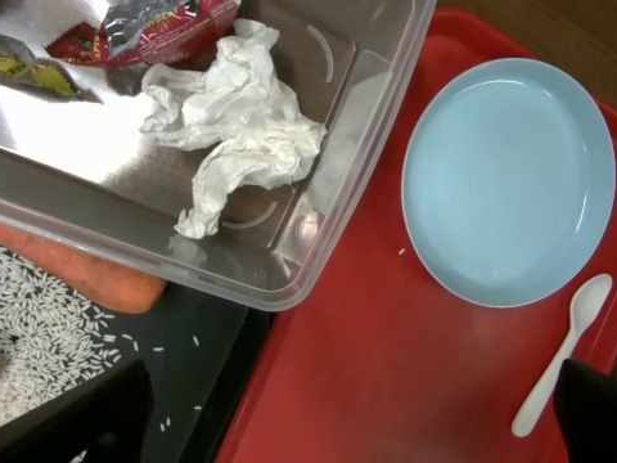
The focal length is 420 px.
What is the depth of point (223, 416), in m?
0.279
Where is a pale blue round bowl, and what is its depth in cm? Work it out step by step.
Position in the image: (508, 174)
Edge pixels: (509, 59), (509, 306)
Size in pixels = 306 - 59 = 247 px
True size ≈ 18.6 cm
Depth = focal length × true size / size in pixels = 420 × 18.6 / 247 = 31.6 cm
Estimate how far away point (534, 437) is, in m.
0.372
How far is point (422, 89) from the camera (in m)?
0.304
